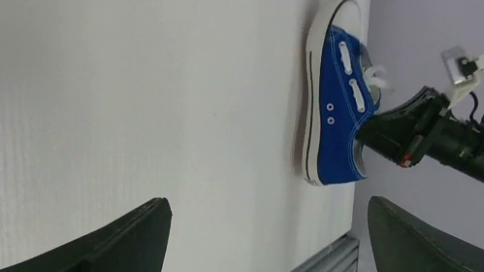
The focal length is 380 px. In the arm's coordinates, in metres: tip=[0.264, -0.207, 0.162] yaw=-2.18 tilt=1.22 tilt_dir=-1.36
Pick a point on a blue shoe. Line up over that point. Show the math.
Blue shoe: pixel (342, 103)
Where the gripper would land: (45, 178)
Offset right in the picture ~ 0.347 m
Offset up in the picture ~ 0.050 m
Picture right, in the arm's axes = (cos(yaw), sin(yaw)) = (cos(-2.18), sin(-2.18)) = (-0.572, -0.820)
Picture up, in the arm's axes = (-sin(yaw), cos(yaw)) = (0.820, -0.572)
Move = offset right * picture right + offset up * picture up = 0.347 * (-0.572, -0.820) + 0.050 * (0.820, -0.572) = (-0.157, -0.313) m
Target = tip + move = (0.264, -0.207) + (-0.157, -0.313) = (0.107, -0.520) m
Distance to move = sqrt((-0.157)**2 + (-0.313)**2) = 0.350 m
Lined up already (within 0.02 m)? 0.350 >= 0.02, so no
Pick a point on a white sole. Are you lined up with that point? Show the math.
White sole: pixel (325, 16)
Where the gripper would land: (45, 178)
Offset right in the picture ~ 0.359 m
Offset up in the picture ~ 0.164 m
Picture right, in the arm's axes = (cos(yaw), sin(yaw)) = (cos(-2.18), sin(-2.18)) = (-0.572, -0.820)
Picture up, in the arm's axes = (-sin(yaw), cos(yaw)) = (0.820, -0.572)
Move = offset right * picture right + offset up * picture up = 0.359 * (-0.572, -0.820) + 0.164 * (0.820, -0.572) = (-0.071, -0.388) m
Target = tip + move = (0.264, -0.207) + (-0.071, -0.388) = (0.193, -0.595) m
Distance to move = sqrt((-0.071)**2 + (-0.388)**2) = 0.394 m
Lined up (within 0.02 m)? 0.394 >= 0.02, so no
